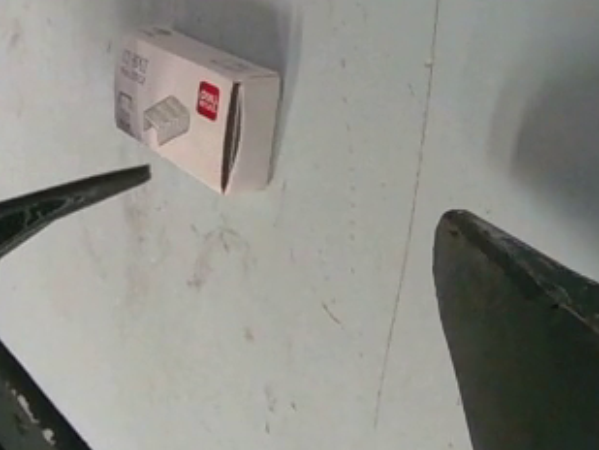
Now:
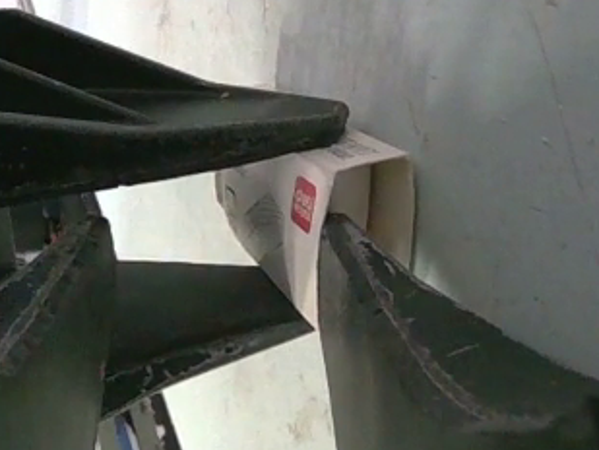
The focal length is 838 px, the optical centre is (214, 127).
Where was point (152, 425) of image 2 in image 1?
[35, 433]
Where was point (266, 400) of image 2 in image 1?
[164, 281]
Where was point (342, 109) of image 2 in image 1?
moved
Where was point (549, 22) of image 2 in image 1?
out of view
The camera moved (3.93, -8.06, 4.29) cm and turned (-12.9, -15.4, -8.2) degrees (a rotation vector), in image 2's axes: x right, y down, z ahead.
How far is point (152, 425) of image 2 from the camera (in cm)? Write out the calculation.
Match in image 1: (35, 433)
Lens distortion: small
With the camera's turn undone = (35, 433) rotated by (12.9, 15.4, 8.2) degrees = (241, 217)
Parallax in y = 217 - 425 = -208 px
Pixels from centre = 217 - 127 = 90 px
Depth = (focal length * move down - pixels from centre * move ahead) / parallax = (838 * (-8.06) - 90 * 4.29) / (-208) = (-6754.28 - 386.1) / (-208) = -7140.38 / (-208) = 34.3 cm
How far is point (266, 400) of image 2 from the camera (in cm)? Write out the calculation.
Match in image 1: (164, 281)
Lens distortion: small
With the camera's turn undone = (164, 281) rotated by (12.9, 15.4, 8.2) degrees = (383, 99)
Parallax in y = 99 - 400 = -301 px
Pixels from centre = 99 - 127 = -28 px
Depth = (focal length * move down - pixels from centre * move ahead) / parallax = (838 * (-8.06) - (-28) * 4.29) / (-301) = (-6754.28 - (-120.12)) / (-301) = -6634.16 / (-301) = 22.0 cm
